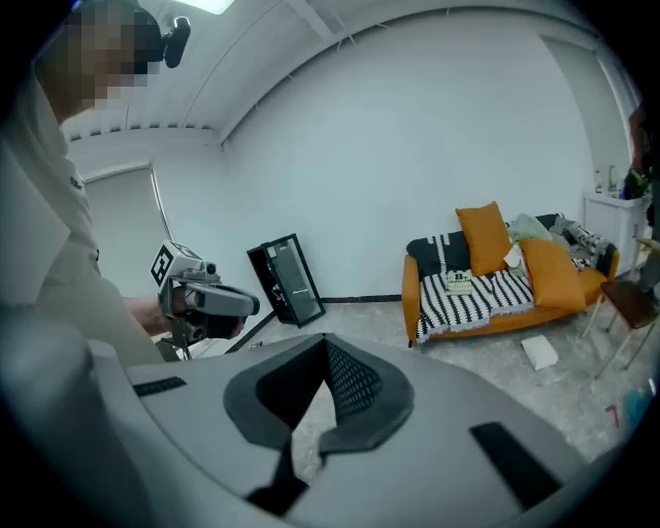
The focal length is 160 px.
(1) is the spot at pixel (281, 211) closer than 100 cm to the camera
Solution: no
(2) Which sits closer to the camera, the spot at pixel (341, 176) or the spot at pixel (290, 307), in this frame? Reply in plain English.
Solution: The spot at pixel (341, 176) is the nearer one.
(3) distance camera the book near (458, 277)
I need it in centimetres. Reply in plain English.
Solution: 91 cm or so.
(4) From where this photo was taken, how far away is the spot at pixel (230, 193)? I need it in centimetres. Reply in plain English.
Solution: Somewhere near 174 cm.
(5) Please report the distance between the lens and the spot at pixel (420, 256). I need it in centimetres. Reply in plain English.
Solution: 120 cm, roughly.
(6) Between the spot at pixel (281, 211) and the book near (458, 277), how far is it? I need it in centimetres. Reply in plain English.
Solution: Straight line: 183 cm.
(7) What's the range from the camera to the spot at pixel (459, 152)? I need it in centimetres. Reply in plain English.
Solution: 84 cm.
